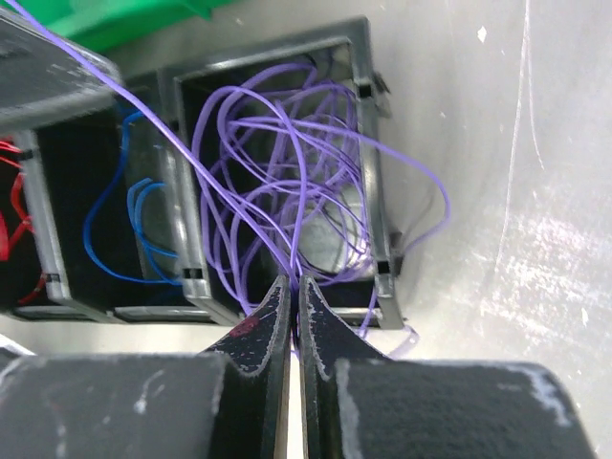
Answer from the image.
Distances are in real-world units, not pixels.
direct distance pixel column 569, row 387–pixel column 444, row 65: 23.1 cm
which farther pixel column 134, row 214 or pixel column 76, row 94: Pixel column 134, row 214
measured depth of pixel column 508, row 65: 23.0 cm
depth at pixel column 40, row 98: 15.3 cm
pixel column 589, row 214 z distance from camera: 23.0 cm
pixel column 569, row 387 depth value: 25.0 cm
